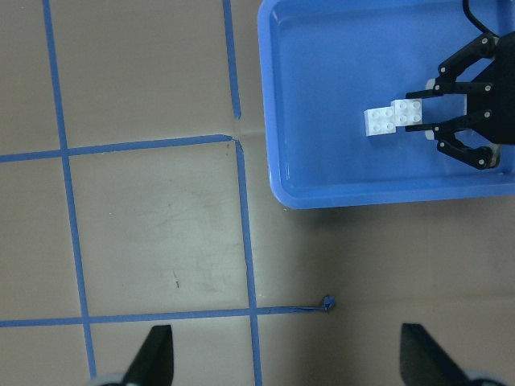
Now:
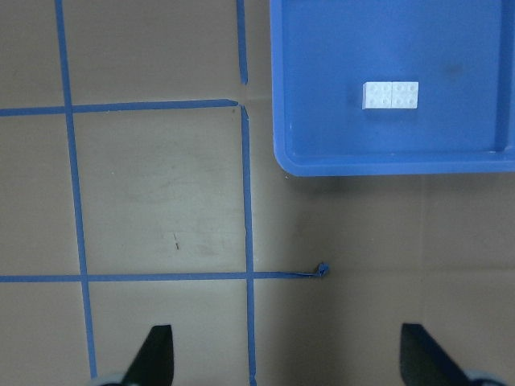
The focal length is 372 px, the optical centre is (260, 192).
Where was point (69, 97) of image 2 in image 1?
[65, 141]
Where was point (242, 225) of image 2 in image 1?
[243, 260]
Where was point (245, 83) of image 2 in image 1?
[238, 117]
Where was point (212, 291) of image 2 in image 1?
[216, 329]
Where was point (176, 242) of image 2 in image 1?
[176, 280]
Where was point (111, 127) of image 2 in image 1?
[107, 168]
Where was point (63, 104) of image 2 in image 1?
[59, 147]
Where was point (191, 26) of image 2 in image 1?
[181, 63]
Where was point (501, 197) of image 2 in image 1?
[512, 220]
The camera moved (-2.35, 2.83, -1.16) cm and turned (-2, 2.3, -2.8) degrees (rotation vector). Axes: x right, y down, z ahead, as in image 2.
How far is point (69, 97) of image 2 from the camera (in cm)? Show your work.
Match in image 1: (65, 141)
Lens distortion: small
Without the rotation = (65, 141) rotated by (2, -2.3, 2.8) degrees = (47, 116)
Disparity in x = 47 - 69 = -22 px
Pixels from centre = 47 - 260 = -213 px
Depth = (focal length × move right - pixels from centre × move ahead) / disparity = (372 × (-2.35) - (-213) × (-1.16)) / (-22) = (-874.2 - 247.08) / (-22) = -1121.28 / (-22) = 51.0 cm
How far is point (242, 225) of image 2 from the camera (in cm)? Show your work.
Match in image 1: (243, 260)
Lens distortion: small
Without the rotation = (243, 260) rotated by (2, -2.3, 2.8) degrees = (225, 246)
Disparity in y = 246 - 225 = 21 px
Pixels from centre = 246 - 192 = 54 px
Depth = (focal length × move down - pixels from centre × move ahead) / disparity = (372 × 2.83 - 54 × (-1.16)) / 21 = (1052.76 - (-62.64)) / 21 = 1115.4 / 21 = 53.1 cm
